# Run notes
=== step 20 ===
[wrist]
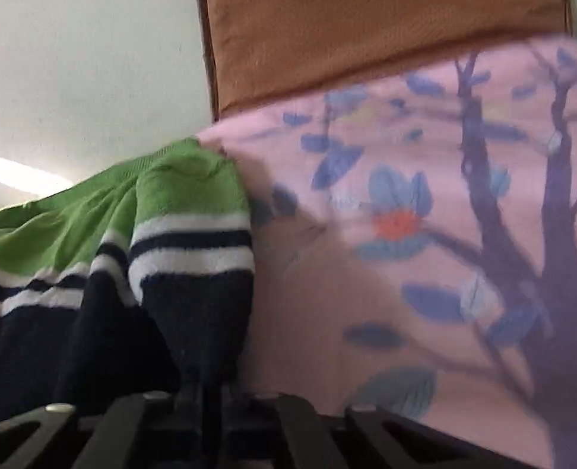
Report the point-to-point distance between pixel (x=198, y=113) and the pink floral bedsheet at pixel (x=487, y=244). approximately 30.1 cm
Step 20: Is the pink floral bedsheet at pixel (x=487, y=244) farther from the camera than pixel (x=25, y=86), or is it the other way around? pixel (x=25, y=86)
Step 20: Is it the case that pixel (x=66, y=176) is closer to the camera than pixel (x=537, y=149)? nope
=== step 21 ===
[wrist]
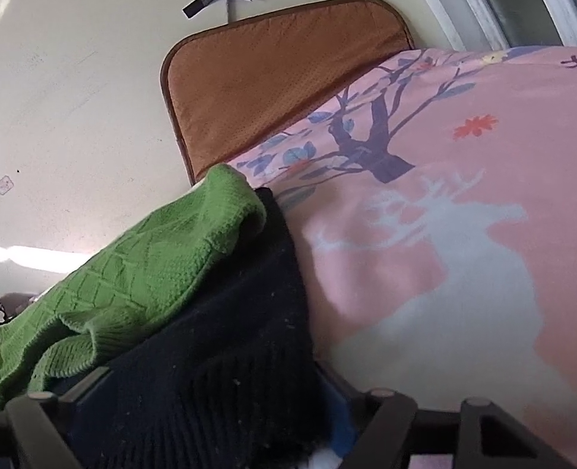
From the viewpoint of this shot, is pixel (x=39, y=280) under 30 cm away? nope
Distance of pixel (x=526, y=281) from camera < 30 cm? yep
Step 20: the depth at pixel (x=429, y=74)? approximately 31.9 cm
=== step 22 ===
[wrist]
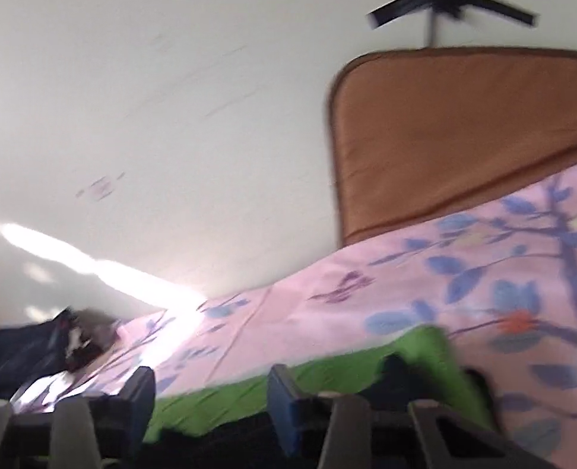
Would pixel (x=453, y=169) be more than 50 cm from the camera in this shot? nope
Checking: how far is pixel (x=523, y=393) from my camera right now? approximately 18.3 cm
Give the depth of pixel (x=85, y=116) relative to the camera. approximately 45.9 cm
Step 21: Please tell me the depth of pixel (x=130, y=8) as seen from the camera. approximately 50.5 cm
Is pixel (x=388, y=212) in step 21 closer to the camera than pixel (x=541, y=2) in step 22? yep
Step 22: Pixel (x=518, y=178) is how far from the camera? approximately 38.4 cm
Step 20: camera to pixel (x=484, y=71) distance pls approximately 29.2 cm
